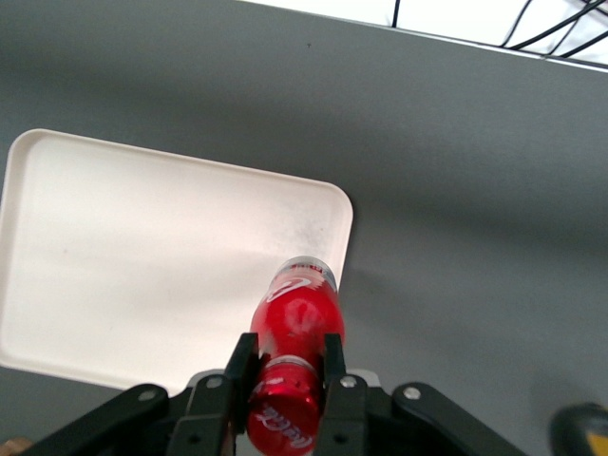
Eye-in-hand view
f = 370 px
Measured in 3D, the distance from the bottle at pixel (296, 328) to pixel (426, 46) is 36 cm.
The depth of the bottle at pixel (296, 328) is 16 cm.
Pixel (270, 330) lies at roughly 16 cm from the camera.
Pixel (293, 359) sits 14 cm from the camera.
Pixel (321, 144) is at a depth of 40 cm.
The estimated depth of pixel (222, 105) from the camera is 40 cm.
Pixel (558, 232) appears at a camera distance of 41 cm.
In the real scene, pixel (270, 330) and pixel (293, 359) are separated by 3 cm, point to point.
